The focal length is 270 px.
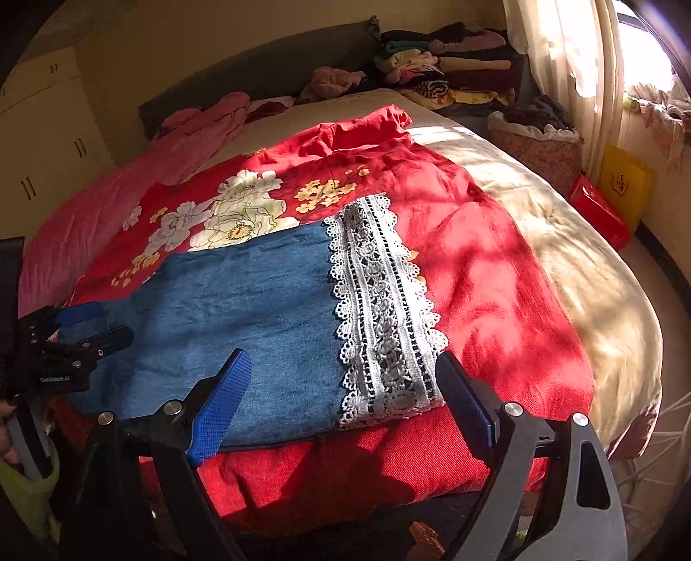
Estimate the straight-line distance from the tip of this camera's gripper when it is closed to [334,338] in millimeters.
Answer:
55

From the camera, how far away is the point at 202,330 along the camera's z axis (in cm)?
22.1

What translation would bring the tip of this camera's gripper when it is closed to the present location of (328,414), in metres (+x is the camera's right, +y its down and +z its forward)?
(-0.009, 0.040, 0.013)

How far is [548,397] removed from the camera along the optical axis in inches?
4.25

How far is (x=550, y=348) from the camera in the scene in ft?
0.46

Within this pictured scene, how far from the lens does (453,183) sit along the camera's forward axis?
31.0cm

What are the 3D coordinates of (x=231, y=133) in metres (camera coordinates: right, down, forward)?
(-0.578, -0.783, 1.134)

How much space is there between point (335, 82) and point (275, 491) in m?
1.85

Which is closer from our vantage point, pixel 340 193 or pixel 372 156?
pixel 340 193

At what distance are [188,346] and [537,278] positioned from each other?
318 millimetres

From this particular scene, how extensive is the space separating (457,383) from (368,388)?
0.216 feet

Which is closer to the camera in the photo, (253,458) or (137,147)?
(253,458)

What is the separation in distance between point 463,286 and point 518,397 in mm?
97

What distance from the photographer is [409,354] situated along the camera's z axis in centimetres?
13.7

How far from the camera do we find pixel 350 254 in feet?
0.74

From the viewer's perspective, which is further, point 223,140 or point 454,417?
point 223,140

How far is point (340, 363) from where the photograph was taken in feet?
0.56

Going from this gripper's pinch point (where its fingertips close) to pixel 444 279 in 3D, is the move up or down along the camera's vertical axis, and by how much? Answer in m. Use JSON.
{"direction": "up", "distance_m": 0.040}

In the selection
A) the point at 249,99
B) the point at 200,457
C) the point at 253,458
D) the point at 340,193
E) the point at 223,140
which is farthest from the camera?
the point at 249,99

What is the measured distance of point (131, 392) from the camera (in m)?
0.18

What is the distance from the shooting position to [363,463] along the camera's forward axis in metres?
0.12

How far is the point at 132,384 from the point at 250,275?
0.17 meters

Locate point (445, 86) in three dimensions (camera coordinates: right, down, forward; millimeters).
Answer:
(606, -1159, 1150)

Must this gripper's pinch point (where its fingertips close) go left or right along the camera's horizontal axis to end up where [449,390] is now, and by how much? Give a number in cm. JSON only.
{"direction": "right", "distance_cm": 4.1}

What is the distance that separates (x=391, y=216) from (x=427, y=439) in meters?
0.18

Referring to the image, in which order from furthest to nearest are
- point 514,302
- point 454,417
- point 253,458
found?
point 514,302 → point 253,458 → point 454,417

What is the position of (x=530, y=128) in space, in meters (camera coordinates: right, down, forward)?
(0.937, -0.774, 0.902)
